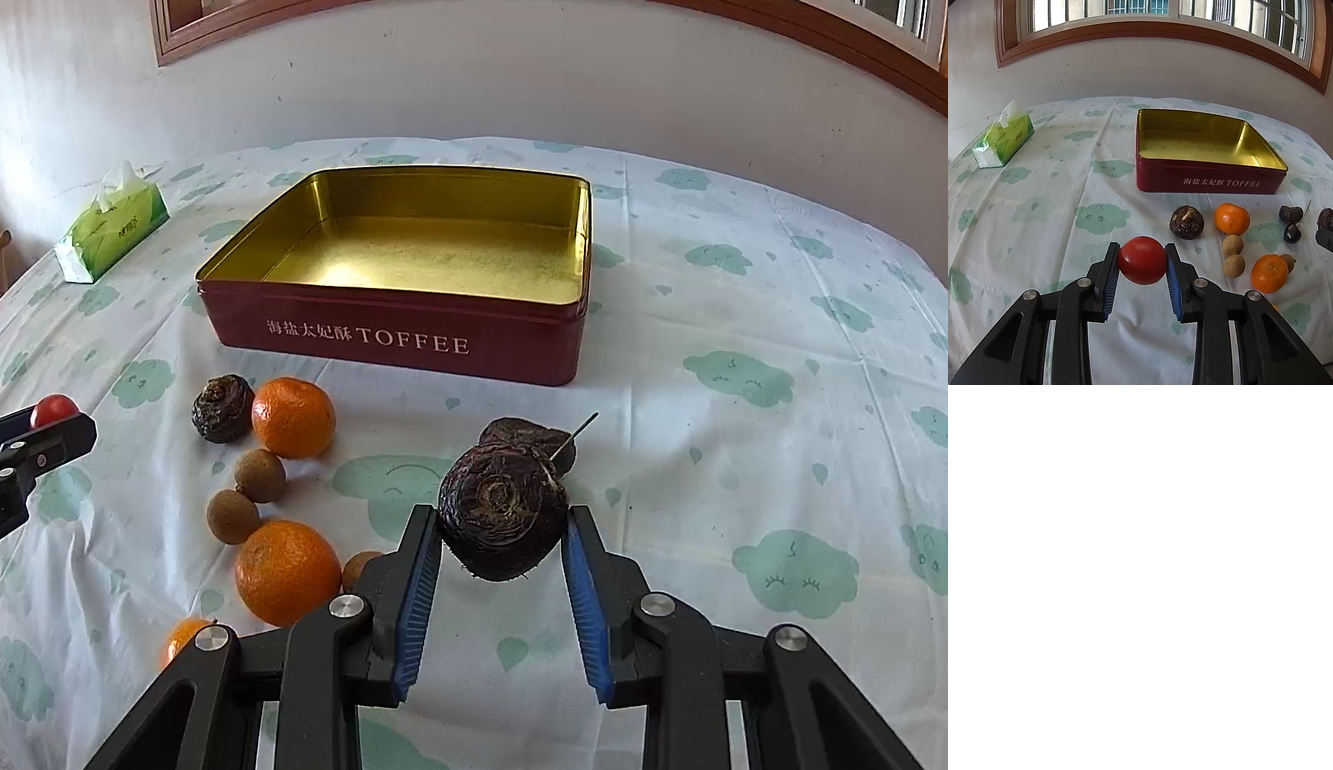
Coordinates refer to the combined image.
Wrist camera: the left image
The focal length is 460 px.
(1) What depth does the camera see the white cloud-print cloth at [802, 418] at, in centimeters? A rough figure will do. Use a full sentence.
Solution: In camera coordinates, the white cloud-print cloth at [802, 418] has a depth of 21cm.
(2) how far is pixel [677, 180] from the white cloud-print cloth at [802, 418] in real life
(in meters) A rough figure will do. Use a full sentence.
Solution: Taking depth into account, the white cloud-print cloth at [802, 418] and pixel [677, 180] are 0.34m apart.
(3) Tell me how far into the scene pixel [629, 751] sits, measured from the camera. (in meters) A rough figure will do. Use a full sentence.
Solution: Pixel [629, 751] has a depth from the camera of 0.12m.
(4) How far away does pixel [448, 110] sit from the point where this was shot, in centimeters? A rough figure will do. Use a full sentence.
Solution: The distance between the lens and pixel [448, 110] is 62cm.
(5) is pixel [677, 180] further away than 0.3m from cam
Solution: Yes
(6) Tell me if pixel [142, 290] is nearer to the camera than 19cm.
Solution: No
